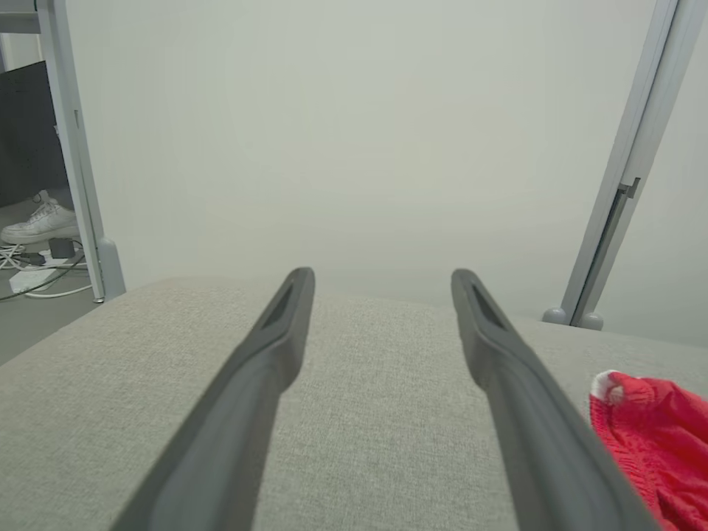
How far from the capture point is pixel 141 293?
0.461 m

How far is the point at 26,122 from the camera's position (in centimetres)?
138.3

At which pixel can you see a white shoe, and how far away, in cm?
(41,222), 141.6 cm

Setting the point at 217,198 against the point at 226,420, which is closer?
the point at 226,420

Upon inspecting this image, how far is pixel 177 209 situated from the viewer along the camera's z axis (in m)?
0.811

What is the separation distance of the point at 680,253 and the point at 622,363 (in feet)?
1.391

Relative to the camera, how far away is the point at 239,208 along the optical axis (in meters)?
0.771

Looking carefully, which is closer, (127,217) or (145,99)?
(145,99)

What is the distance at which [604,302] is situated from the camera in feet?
2.162

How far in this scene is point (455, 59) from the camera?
0.556 metres

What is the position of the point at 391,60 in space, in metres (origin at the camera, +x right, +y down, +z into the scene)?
(0.062, -0.337, 0.582)

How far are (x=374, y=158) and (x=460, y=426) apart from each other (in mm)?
506

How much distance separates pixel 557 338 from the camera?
1.237 feet

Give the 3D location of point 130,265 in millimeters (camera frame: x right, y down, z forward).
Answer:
(-526, -1, 912)

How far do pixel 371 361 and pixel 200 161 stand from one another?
60.3 cm

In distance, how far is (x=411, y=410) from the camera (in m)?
0.273

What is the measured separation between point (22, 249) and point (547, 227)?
5.538 feet

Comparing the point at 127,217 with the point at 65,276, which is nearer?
the point at 127,217
